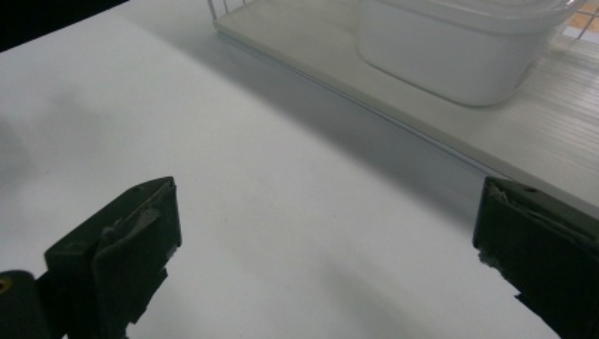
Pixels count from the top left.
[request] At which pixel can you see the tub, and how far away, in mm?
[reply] (x=451, y=54), 183 millimeters
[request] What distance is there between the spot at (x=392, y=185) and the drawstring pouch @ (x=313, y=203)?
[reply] can't see any drawstring pouch
